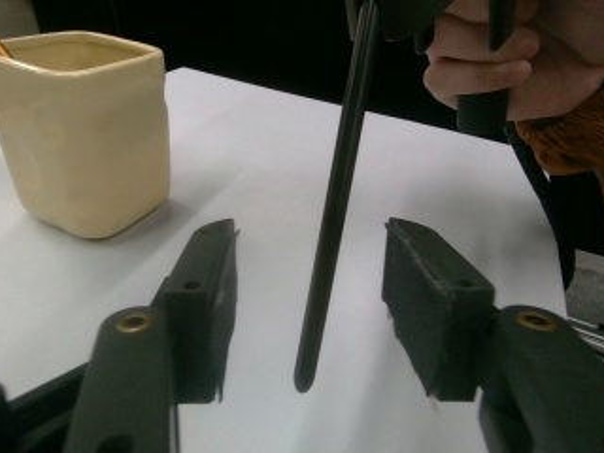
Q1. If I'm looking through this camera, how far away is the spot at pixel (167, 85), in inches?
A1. 20.8 inches

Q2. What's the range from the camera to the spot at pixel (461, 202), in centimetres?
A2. 36.9 centimetres

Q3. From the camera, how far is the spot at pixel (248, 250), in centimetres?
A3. 27.5 centimetres

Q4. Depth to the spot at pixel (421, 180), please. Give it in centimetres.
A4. 39.6 centimetres

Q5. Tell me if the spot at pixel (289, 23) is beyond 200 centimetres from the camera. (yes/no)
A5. no

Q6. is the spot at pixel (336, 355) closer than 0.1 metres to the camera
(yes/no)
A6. no

